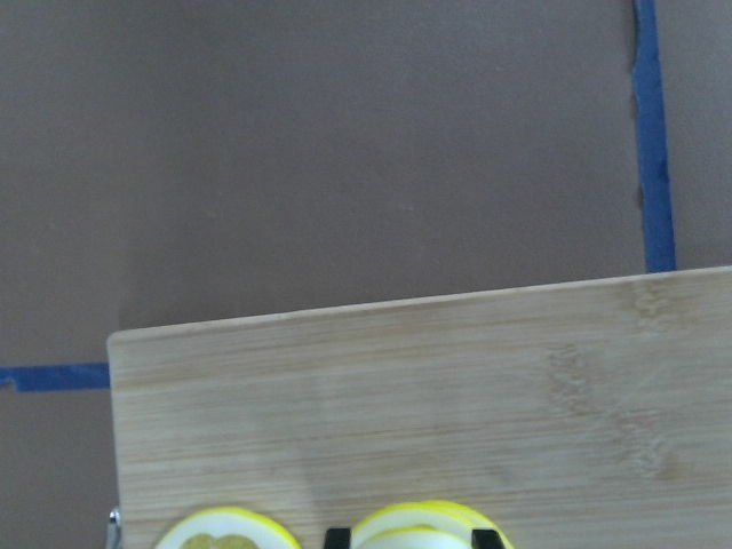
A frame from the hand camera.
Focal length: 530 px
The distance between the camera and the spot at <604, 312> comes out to 174 millimeters.
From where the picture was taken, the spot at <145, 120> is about 210 millimeters away.
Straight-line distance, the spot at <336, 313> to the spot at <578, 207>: 96 millimeters.
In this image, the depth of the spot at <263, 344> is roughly 184 millimeters.
